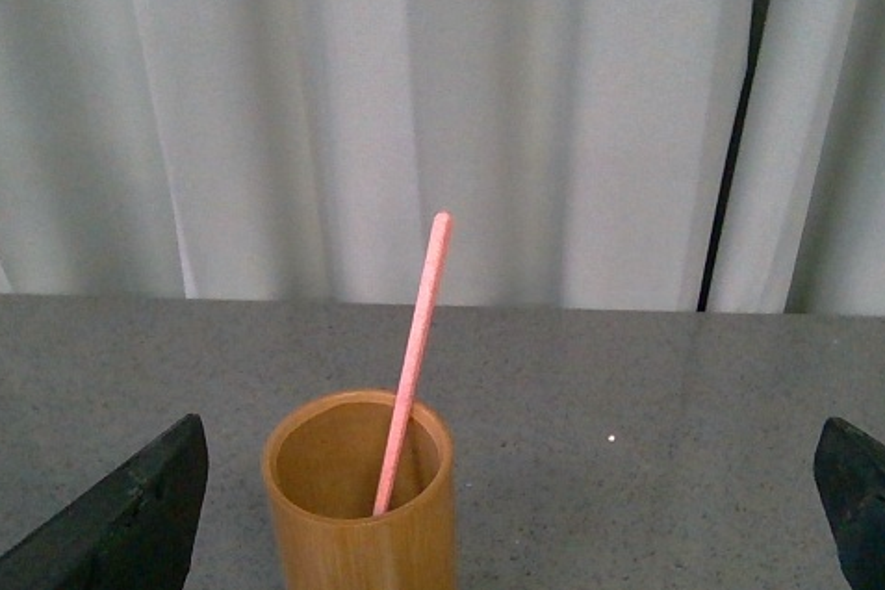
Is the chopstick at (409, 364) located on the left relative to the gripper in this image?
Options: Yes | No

Yes

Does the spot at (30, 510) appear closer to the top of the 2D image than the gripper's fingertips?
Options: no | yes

no

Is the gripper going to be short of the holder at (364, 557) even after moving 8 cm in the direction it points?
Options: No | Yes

Yes

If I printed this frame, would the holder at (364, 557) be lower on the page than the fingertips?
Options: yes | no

yes

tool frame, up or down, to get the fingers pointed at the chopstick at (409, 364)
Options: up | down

down

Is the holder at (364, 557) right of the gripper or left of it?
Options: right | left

left

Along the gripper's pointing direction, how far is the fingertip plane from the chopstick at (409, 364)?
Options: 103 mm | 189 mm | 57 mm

189 mm

